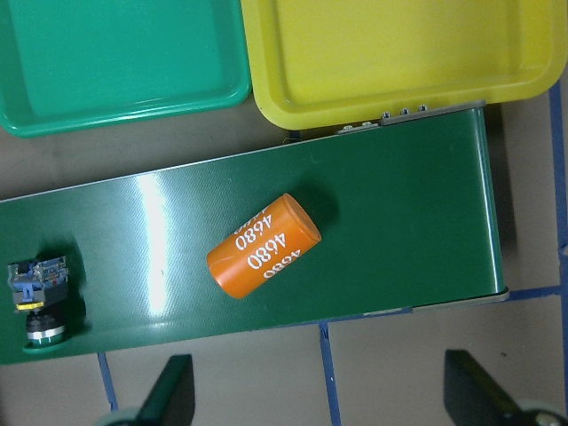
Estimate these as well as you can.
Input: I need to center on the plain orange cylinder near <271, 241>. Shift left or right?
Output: Left
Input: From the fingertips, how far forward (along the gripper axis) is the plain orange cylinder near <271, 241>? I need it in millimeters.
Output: 145 millimeters
